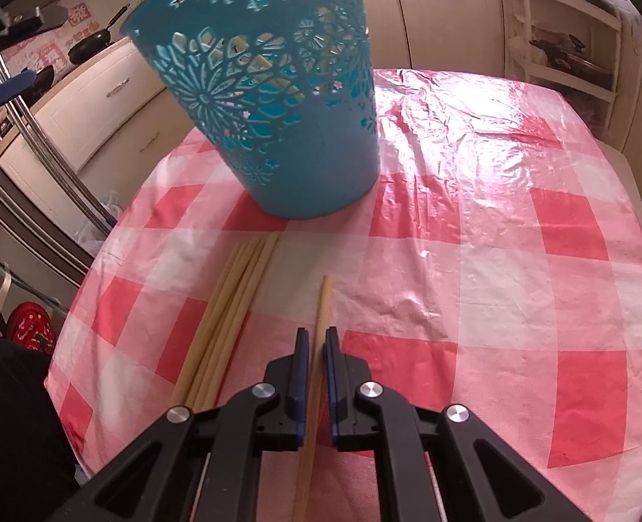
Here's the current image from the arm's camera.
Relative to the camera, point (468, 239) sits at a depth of 0.139m.
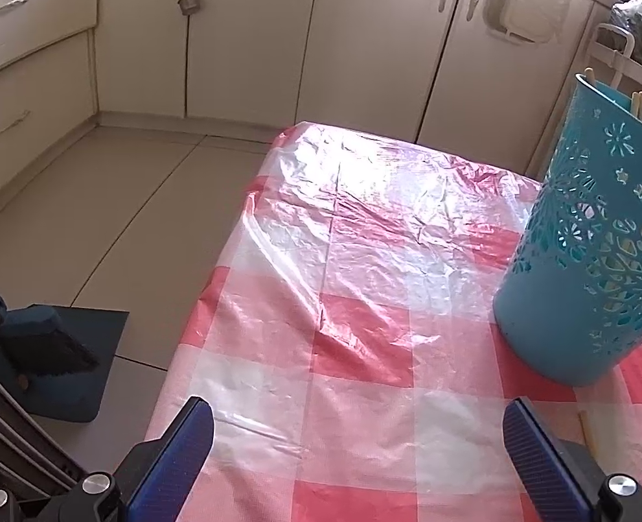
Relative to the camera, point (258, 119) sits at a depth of 1.197m.
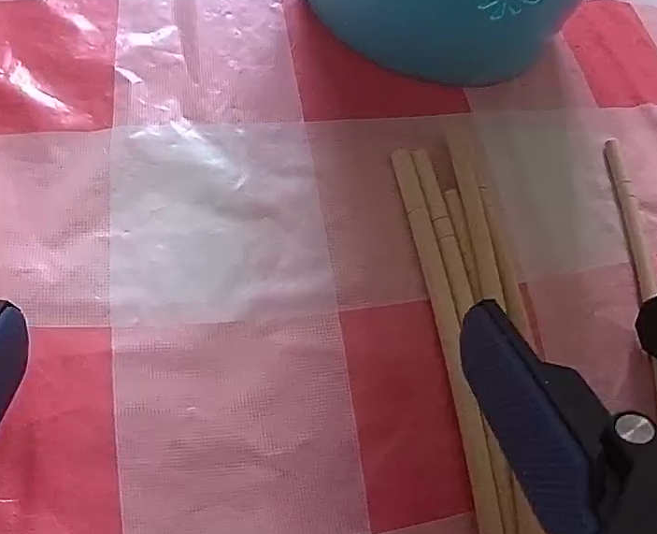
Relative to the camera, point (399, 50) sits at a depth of 0.167m.
